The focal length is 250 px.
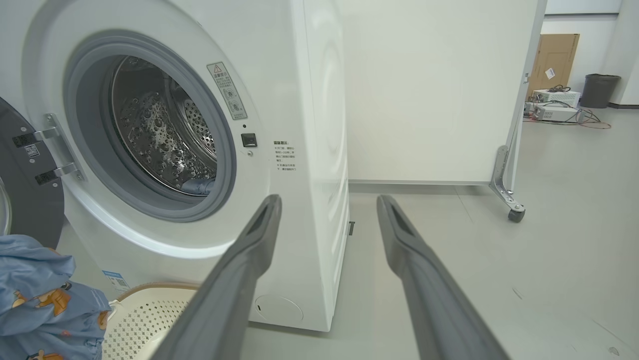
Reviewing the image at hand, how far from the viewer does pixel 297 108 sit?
1.034ft

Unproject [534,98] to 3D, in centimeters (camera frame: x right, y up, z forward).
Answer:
(206.0, 76.7, 221.8)

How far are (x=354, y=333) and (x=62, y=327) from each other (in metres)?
0.517

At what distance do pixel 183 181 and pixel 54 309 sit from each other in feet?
1.189

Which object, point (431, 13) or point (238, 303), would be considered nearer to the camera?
point (238, 303)

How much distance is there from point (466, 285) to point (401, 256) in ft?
2.380

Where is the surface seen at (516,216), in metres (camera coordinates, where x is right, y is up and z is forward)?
(0.713, -0.134, 0.846)

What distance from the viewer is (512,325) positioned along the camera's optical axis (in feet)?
1.768

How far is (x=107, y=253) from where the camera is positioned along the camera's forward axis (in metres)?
0.549

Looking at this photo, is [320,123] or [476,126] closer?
[320,123]

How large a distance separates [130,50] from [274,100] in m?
0.226

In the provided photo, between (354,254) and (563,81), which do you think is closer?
(354,254)

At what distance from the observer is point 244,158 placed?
386mm

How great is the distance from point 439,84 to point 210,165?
816mm

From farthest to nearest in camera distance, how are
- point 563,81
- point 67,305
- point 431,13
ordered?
point 563,81 → point 431,13 → point 67,305

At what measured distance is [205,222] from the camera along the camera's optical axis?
1.541 ft

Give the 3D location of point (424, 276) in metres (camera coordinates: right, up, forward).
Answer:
(0.029, -0.027, 0.066)

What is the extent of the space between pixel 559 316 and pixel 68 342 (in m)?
0.932

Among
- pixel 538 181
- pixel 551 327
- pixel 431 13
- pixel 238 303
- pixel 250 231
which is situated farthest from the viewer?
pixel 538 181

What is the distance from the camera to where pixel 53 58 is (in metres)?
0.367

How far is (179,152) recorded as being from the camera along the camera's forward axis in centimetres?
64.4

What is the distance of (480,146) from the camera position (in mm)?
944

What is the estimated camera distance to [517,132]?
2.951 feet
